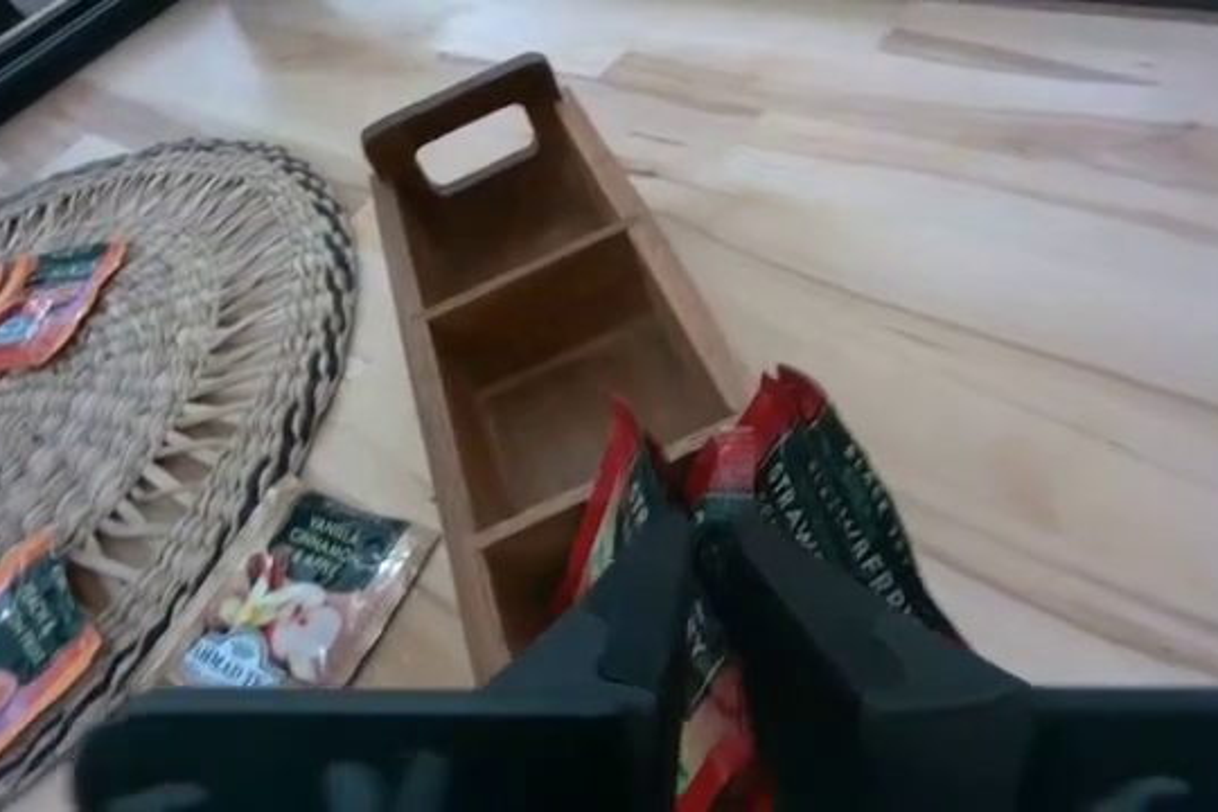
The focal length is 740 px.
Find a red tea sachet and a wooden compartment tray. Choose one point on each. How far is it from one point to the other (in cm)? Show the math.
Red tea sachet: pixel (25, 328), depth ≈ 32.6 cm
Wooden compartment tray: pixel (555, 319), depth ≈ 22.2 cm
Gap in the image plane ≈ 25.0 cm
Depth gap = 32.6 − 22.2 = 10.4 cm
Distance = √(gap in the image plane² + depth gap²) = √(25.0² + 10.4²) = 27.1 cm
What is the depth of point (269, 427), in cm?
25.9
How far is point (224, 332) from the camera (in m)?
0.297
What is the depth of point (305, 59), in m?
0.437
